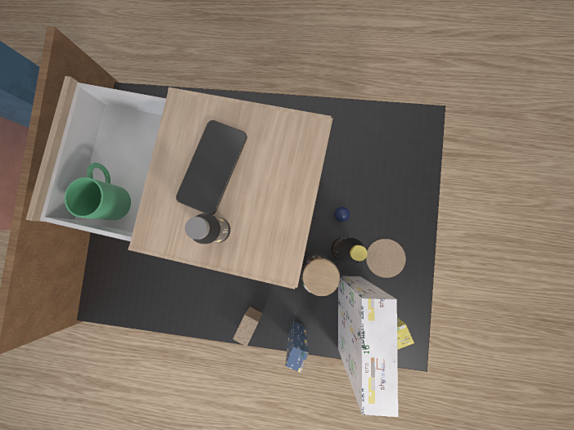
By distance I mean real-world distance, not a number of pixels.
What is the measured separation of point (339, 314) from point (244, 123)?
54.1 cm

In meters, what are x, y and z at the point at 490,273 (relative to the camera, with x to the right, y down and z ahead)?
(0.913, 0.262, 1.476)

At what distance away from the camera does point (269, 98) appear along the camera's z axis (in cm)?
89.1

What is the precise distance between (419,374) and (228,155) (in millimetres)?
1411

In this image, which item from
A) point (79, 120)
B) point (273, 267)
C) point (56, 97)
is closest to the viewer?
point (273, 267)

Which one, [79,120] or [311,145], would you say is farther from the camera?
[79,120]

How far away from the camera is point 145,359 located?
58.93 inches

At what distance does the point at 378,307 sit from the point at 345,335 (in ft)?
0.661

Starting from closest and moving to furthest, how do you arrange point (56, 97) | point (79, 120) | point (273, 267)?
point (273, 267) → point (79, 120) → point (56, 97)

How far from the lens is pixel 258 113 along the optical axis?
1.776 feet

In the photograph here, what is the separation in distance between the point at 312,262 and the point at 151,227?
0.349 m

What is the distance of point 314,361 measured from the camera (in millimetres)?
1473

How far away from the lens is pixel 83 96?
0.597m

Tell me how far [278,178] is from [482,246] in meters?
1.328

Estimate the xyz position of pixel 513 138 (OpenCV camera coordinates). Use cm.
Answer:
(105.3, -35.8, 151.4)

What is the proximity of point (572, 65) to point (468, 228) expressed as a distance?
91.3cm

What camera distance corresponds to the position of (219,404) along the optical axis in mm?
1472

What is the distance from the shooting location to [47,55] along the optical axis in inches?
26.49

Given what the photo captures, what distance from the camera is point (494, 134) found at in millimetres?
1518

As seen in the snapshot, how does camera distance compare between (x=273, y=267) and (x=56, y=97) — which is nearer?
(x=273, y=267)

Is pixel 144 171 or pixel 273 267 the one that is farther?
pixel 144 171

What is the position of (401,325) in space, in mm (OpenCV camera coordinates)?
(228, 221, 647)

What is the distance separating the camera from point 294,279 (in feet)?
1.706
